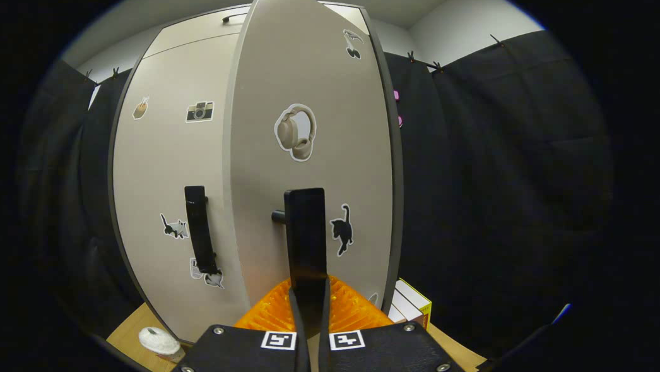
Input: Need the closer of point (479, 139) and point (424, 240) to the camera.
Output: Point (479, 139).
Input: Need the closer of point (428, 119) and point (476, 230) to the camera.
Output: Point (476, 230).
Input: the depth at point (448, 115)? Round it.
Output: 87 centimetres.
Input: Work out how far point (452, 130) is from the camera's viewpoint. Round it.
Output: 86 centimetres.
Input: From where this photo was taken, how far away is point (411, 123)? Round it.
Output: 87 centimetres.
